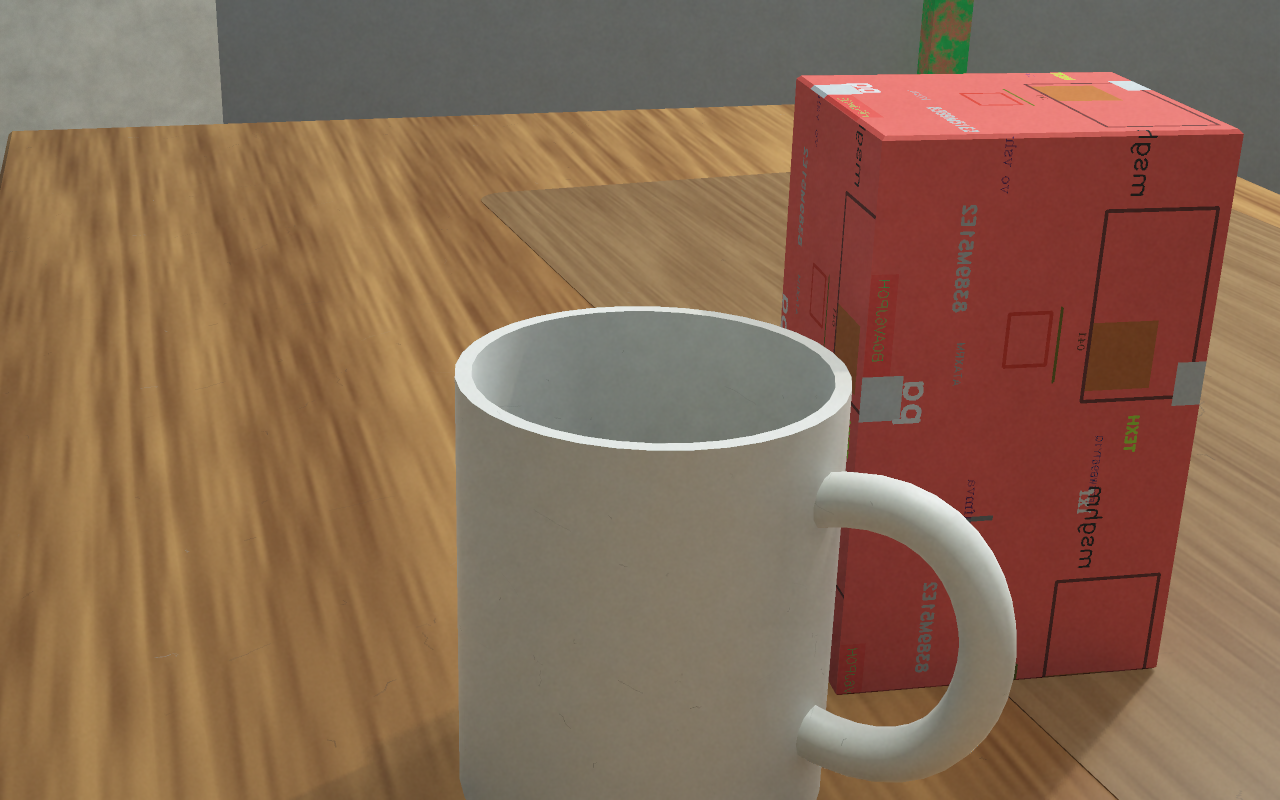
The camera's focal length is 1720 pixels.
spatial distance the box at (1011, 345) to the mug at (683, 566): 9.8 cm.
deeper object, point (543, 12) vs the mug at (683, 566): Point (543, 12).
est. distance point (1168, 286) to point (1111, 389): 2.4 cm.
